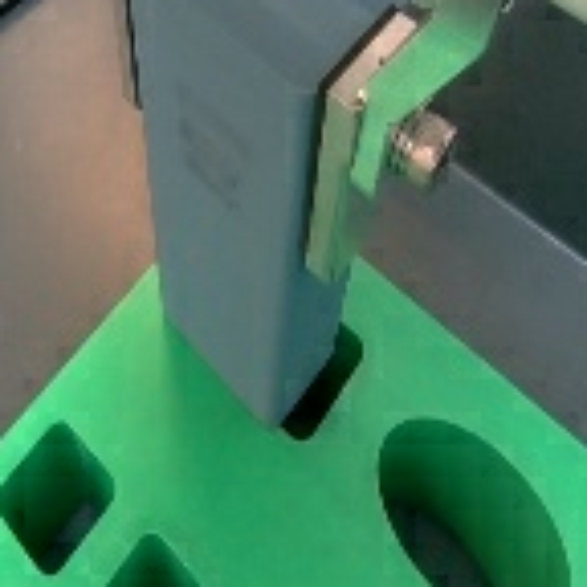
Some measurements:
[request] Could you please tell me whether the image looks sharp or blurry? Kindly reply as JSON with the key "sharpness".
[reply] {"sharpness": "blurry"}
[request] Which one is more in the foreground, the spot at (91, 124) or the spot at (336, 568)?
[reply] The spot at (336, 568).
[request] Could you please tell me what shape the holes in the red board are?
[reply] The board is green; its holes are rounded and four-sided.
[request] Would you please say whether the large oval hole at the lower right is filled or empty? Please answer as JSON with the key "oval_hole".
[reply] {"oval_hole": "empty"}
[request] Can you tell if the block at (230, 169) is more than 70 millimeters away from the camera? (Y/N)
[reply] Y.
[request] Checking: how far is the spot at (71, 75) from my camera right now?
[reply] About 322 millimeters.
